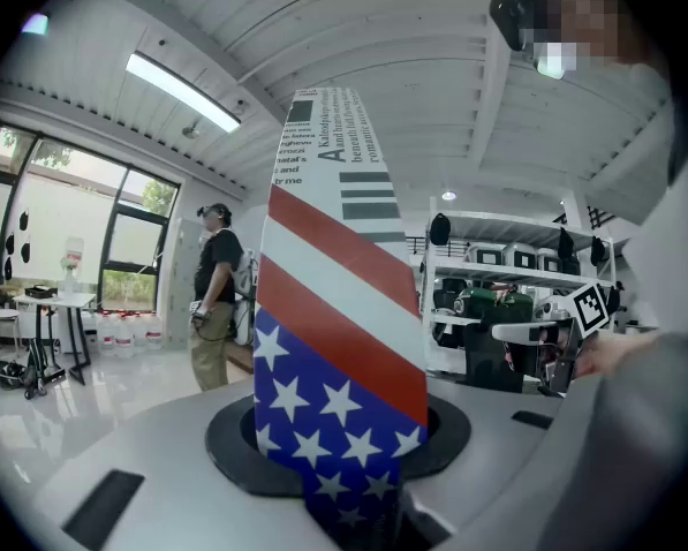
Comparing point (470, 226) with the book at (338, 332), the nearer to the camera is the book at (338, 332).
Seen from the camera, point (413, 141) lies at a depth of 1.7 m.
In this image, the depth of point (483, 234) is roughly 1.5 m.
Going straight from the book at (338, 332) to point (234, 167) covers 3.4 m.
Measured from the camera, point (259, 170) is 2.5 m away.
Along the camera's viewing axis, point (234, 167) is 2.3 m out.
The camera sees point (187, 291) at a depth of 2.0 m.
